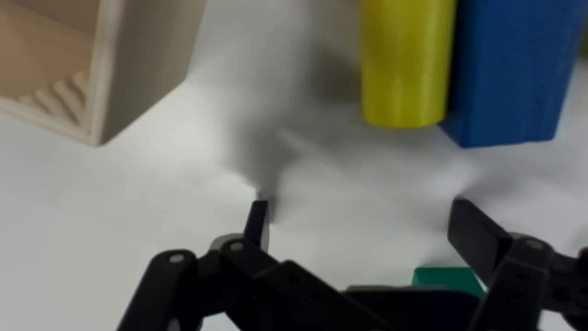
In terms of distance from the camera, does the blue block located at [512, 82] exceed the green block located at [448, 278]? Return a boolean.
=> False
